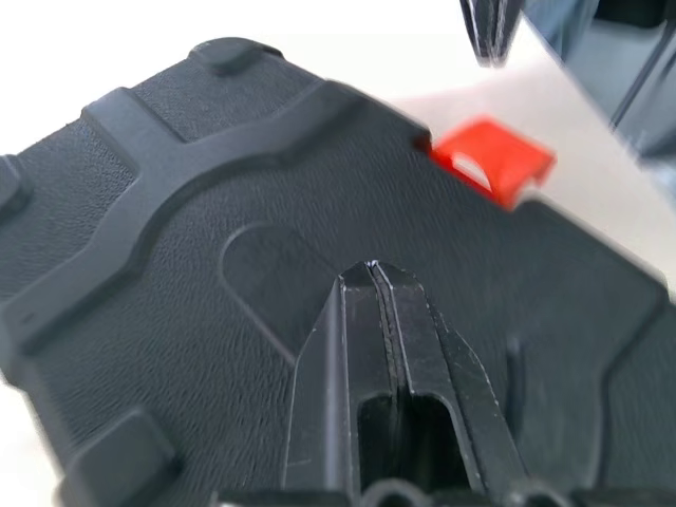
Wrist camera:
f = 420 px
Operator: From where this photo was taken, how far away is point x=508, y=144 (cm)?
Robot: 13.4 centimetres
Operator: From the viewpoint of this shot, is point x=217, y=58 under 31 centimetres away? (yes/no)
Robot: yes
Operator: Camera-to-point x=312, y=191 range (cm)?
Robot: 12.3 centimetres
